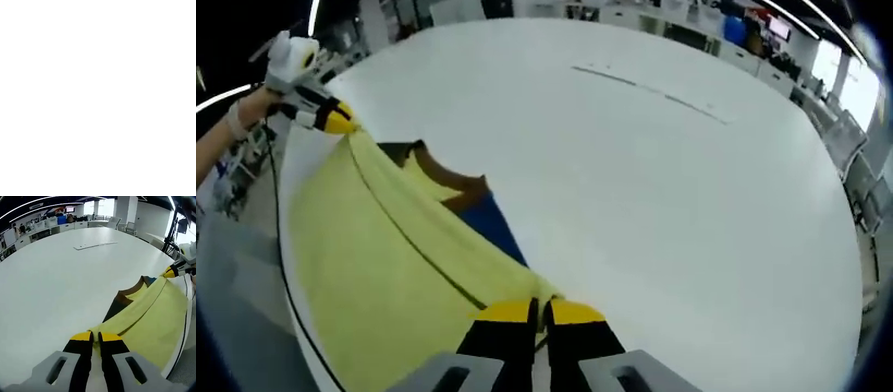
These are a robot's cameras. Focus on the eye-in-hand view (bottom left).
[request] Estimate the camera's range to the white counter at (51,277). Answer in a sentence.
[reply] The distance from the camera to the white counter at (51,277) is 24.3 centimetres.
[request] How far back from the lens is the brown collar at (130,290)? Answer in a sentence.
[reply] The range from the camera to the brown collar at (130,290) is 22.4 centimetres.
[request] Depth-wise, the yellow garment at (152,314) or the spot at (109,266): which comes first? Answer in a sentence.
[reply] Between the yellow garment at (152,314) and the spot at (109,266), the one closer to the camera is the yellow garment at (152,314).
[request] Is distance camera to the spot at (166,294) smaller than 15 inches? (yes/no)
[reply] Yes.
